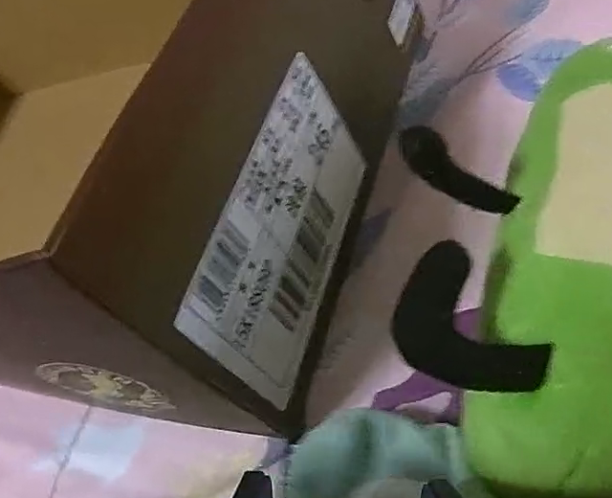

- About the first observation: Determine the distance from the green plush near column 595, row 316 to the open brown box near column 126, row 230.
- 4.2 inches
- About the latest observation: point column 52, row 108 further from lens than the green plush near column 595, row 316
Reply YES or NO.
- YES
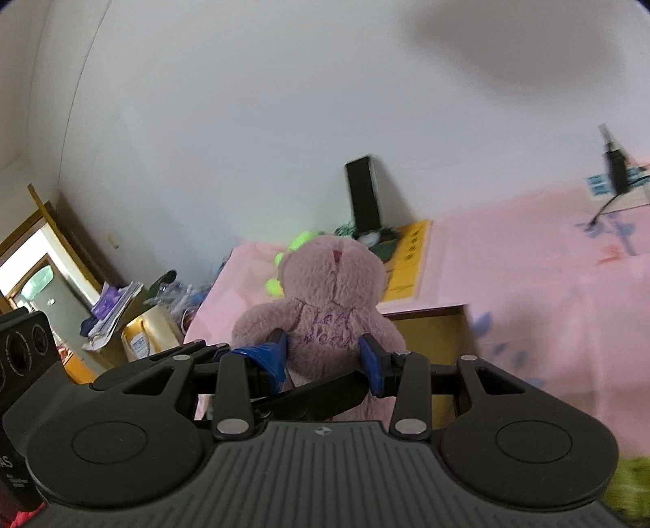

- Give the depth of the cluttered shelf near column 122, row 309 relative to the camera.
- 38.3 inches
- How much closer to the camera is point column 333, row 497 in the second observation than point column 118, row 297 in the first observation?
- 4.6 inches
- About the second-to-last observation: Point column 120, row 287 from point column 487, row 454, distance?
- 3.6 inches
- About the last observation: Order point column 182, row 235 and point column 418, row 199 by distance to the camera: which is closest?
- point column 418, row 199
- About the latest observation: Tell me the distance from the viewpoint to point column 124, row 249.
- 55.2 inches
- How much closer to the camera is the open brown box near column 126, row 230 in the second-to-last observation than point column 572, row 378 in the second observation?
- 2.5 inches
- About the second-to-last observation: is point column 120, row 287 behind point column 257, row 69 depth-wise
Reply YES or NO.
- NO
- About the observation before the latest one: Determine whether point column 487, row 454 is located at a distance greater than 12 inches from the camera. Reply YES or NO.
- NO
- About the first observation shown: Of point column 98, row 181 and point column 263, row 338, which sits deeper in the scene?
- point column 263, row 338
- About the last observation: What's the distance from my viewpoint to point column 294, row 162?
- 27.1 inches
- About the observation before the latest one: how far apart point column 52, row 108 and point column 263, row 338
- 11.0 inches
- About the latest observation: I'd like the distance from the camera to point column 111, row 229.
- 52.6 inches
